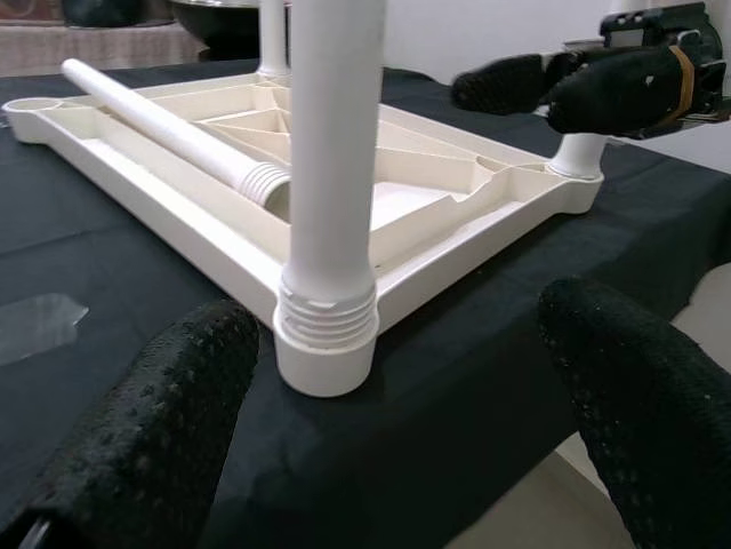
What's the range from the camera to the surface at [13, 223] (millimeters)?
Estimated at 348 mm.

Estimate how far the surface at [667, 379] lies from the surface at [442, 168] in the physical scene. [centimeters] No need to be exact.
Best guess: 40 cm.

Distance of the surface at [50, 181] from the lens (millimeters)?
I'd say 406 mm.

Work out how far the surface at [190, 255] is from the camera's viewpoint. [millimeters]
Roughly 315 mm.

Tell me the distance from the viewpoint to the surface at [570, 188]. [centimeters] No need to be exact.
41 cm or so.

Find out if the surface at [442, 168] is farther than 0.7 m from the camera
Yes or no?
no

